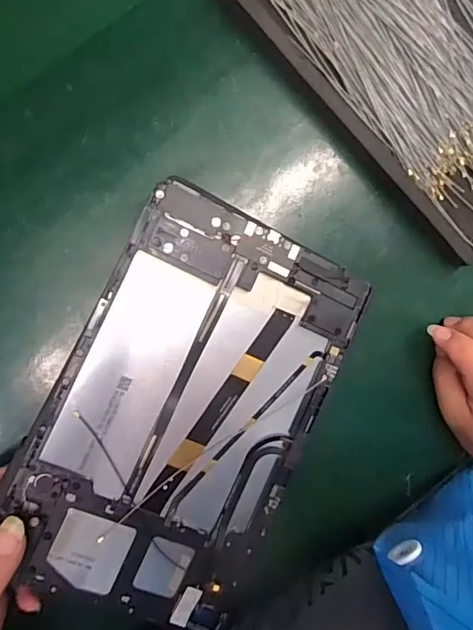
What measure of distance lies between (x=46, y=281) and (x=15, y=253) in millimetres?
27

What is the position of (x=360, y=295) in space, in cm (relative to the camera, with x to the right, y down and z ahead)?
(8.0, -1.3, 31.0)

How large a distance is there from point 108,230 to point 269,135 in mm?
126

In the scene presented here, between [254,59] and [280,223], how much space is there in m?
0.11

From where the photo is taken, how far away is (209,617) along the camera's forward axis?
0.30 metres

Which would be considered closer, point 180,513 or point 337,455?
point 180,513

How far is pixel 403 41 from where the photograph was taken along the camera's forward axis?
303mm

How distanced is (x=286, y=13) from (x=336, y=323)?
20.0 cm

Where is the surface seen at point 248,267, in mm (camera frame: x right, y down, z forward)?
(7, -29, 293)

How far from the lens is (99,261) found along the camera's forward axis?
1.034 ft

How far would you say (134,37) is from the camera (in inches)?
12.08

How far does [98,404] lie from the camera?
0.927 ft

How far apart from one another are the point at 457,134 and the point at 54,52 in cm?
27.3

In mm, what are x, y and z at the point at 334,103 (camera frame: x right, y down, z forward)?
(64, -137, 307)

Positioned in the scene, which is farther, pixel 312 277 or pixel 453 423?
pixel 453 423

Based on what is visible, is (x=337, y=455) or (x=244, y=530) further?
(x=337, y=455)

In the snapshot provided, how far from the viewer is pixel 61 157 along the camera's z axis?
12.21 inches

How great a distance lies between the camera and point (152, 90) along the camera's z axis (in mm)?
310

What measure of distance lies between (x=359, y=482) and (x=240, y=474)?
0.323ft

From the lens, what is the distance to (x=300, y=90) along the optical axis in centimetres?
32.0

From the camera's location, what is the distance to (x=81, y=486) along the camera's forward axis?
0.28m
